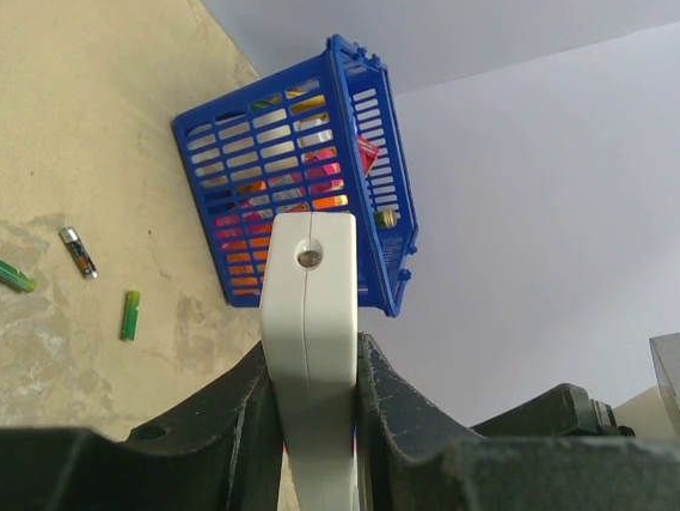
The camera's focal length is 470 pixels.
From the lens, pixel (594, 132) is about 0.809 metres away.
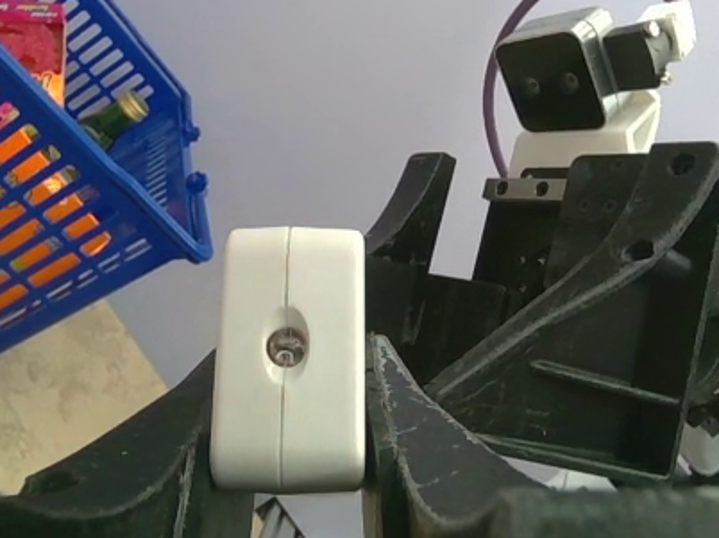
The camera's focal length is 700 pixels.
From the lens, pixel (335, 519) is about 0.853 metres away.
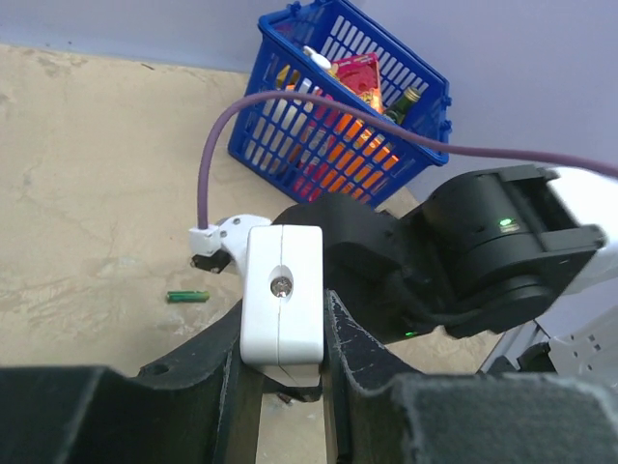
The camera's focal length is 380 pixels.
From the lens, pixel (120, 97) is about 0.537 metres away.
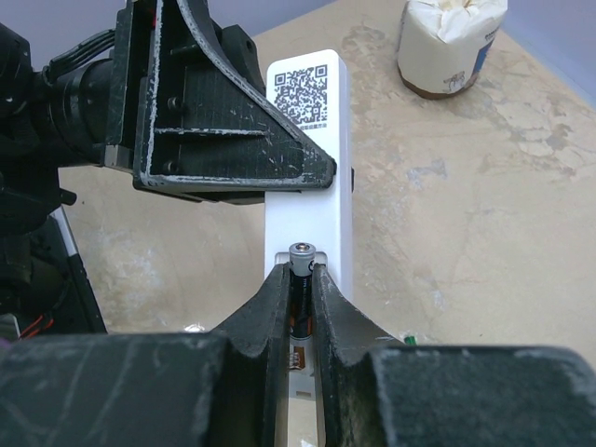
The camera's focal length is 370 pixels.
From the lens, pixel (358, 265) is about 0.434 metres away.
